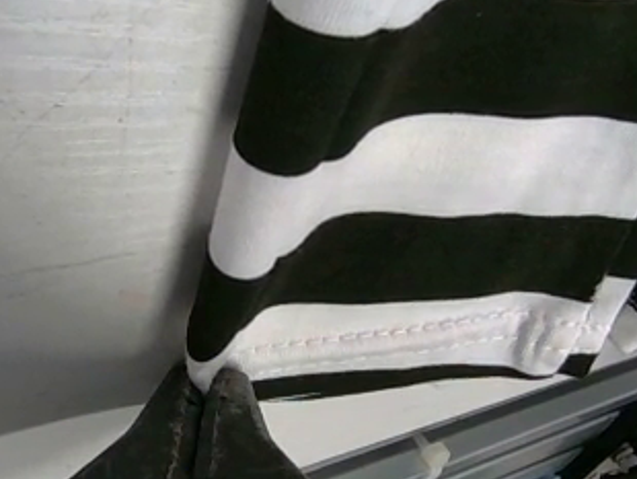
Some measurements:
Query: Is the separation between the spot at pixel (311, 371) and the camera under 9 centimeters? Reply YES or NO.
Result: NO.
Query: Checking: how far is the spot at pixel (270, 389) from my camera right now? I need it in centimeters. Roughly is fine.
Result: 15 centimeters.
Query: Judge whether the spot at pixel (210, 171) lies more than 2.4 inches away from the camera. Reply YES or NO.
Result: YES.
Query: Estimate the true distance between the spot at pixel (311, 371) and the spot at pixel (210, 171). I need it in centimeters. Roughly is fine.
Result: 6 centimeters.
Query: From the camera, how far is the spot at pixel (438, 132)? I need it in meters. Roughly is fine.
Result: 0.12 meters.
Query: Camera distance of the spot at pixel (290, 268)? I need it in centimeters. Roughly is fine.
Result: 13 centimeters.
